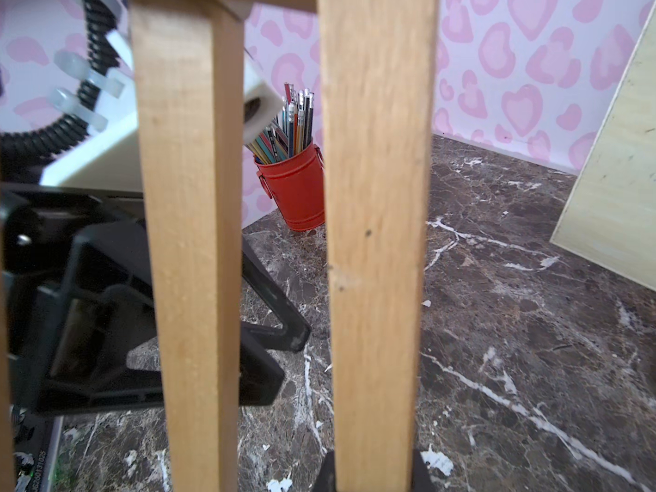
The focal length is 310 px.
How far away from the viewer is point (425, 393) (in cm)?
27.0

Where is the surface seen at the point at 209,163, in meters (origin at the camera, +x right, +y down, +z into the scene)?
(-0.023, -0.015, 0.067)

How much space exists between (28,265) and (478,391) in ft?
0.953

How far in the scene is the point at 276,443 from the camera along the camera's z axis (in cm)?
29.0

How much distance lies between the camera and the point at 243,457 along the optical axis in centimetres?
29.3

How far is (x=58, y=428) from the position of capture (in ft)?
1.328

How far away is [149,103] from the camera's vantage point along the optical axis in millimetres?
67

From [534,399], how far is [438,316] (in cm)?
11.3

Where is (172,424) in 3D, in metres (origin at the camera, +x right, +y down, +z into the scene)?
(-0.039, 0.043, 0.084)

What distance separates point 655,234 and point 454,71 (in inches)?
17.82

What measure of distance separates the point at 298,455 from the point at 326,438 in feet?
0.090

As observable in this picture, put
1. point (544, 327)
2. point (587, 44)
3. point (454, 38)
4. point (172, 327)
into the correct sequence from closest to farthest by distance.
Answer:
point (172, 327), point (544, 327), point (587, 44), point (454, 38)

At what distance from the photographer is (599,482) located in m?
0.183

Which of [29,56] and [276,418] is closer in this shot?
[276,418]

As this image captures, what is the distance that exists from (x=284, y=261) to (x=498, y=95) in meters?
0.435

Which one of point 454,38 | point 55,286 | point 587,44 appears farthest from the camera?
point 454,38

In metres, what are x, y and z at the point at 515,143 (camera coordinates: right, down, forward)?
(0.325, -0.165, 0.504)

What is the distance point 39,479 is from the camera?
356 millimetres

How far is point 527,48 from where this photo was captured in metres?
0.423

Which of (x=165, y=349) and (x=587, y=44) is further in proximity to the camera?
(x=587, y=44)

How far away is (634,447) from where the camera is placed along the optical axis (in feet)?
0.617

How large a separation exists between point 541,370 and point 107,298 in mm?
302

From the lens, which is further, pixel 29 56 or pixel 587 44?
pixel 29 56
